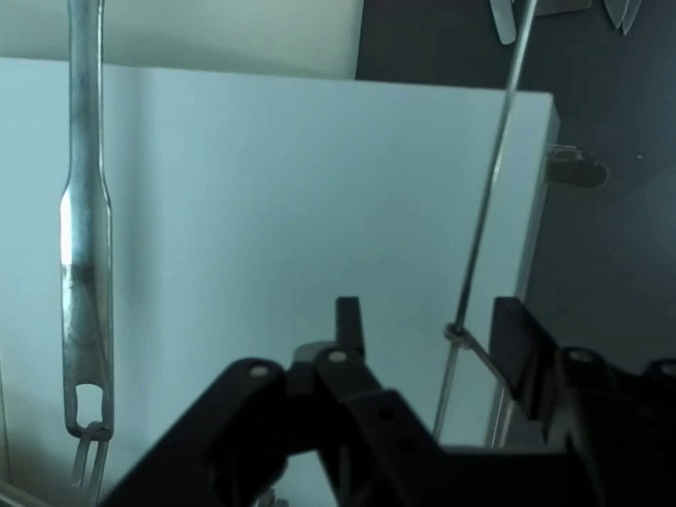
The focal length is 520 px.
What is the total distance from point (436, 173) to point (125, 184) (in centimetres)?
17.0

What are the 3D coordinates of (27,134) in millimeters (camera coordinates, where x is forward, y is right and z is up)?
(305, -186, 71)

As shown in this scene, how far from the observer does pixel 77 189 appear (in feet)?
0.667

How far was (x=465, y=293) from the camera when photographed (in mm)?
206

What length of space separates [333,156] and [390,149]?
2.7 cm

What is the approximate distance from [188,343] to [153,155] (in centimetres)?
10.4

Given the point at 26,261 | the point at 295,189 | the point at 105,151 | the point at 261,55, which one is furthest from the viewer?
the point at 261,55

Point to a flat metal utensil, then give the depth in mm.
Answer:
[87, 232], 207 mm

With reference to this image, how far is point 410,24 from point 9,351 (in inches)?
25.78

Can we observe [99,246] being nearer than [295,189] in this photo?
Yes

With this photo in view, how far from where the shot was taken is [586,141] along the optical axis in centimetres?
70.0

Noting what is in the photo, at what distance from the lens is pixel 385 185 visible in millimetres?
223

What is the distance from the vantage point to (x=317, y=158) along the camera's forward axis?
0.766 ft

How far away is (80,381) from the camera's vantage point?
0.732 feet

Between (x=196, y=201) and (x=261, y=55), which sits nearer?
(x=196, y=201)

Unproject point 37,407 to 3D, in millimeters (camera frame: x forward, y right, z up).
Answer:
(362, -214, -110)

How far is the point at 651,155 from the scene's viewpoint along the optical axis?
0.676 meters

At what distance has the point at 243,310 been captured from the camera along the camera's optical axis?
0.875ft
